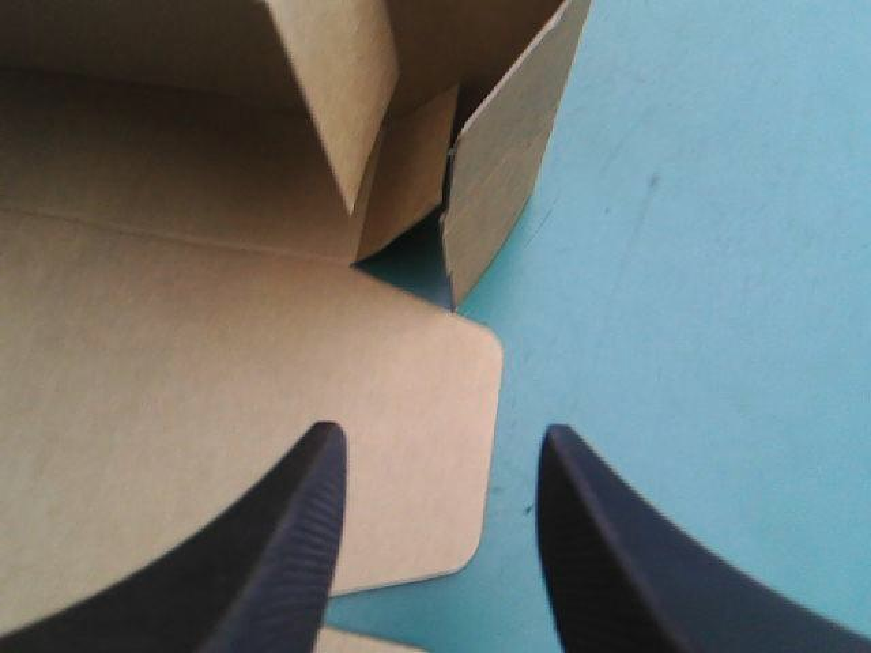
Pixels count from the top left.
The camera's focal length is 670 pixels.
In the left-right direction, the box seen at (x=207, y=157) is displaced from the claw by 14 cm left.
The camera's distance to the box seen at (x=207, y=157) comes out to 42 cm.
